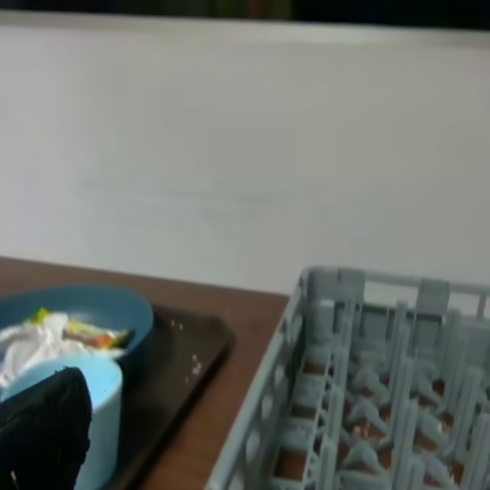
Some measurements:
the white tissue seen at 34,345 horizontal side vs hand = left
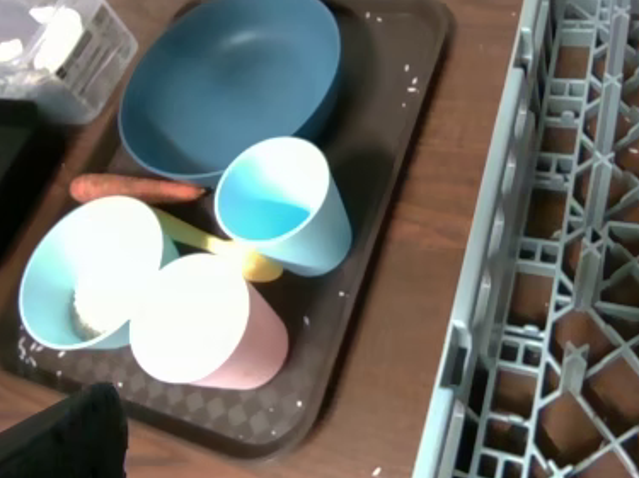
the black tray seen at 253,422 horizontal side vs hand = left
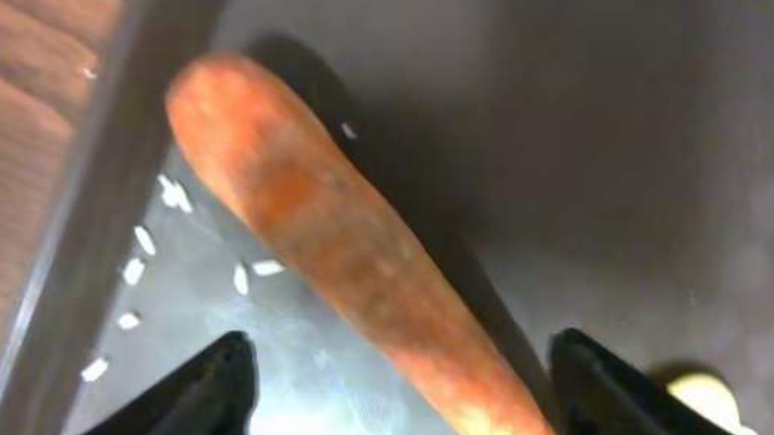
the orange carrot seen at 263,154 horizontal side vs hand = left
